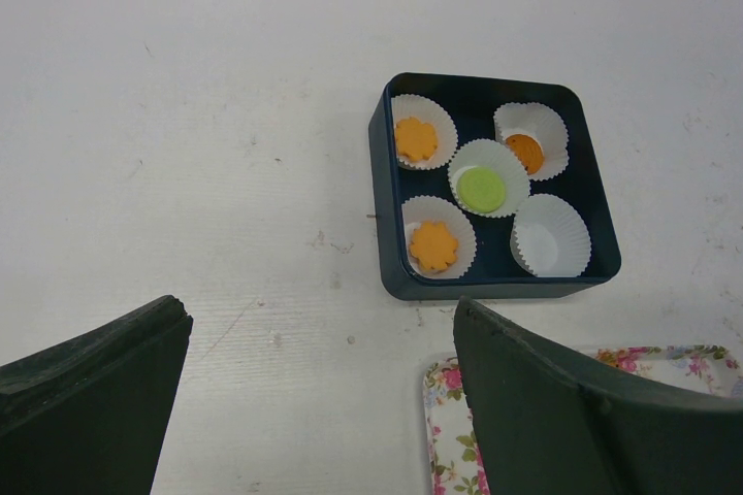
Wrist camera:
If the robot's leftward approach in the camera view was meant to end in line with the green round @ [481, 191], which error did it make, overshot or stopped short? Overshot.
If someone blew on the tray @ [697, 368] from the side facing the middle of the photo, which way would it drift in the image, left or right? Right.
